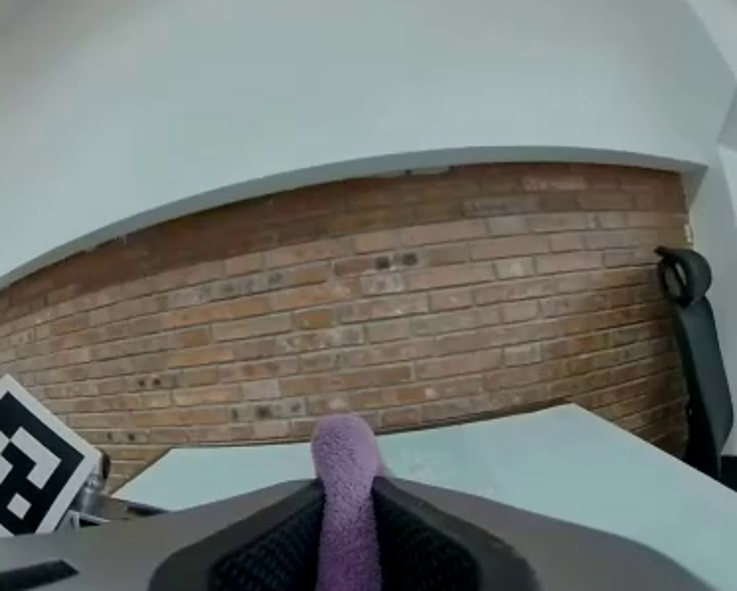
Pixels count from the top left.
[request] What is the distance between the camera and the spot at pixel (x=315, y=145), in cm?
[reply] Around 65.5 cm.
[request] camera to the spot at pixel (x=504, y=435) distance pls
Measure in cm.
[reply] 61.1 cm or so.
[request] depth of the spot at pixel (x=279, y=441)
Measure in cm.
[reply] It's roughly 75.0 cm from the lens.
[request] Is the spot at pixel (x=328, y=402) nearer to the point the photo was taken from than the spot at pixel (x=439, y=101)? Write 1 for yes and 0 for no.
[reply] 0
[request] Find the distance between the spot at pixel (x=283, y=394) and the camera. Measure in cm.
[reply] I'd estimate 77.1 cm.
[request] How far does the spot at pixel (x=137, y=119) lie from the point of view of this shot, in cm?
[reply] Estimated at 65.9 cm.
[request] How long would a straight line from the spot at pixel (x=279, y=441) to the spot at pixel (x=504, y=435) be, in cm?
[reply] The distance is about 59.2 cm.
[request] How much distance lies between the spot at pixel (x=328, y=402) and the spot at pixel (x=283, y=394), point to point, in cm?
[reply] Best guess: 12.9 cm.
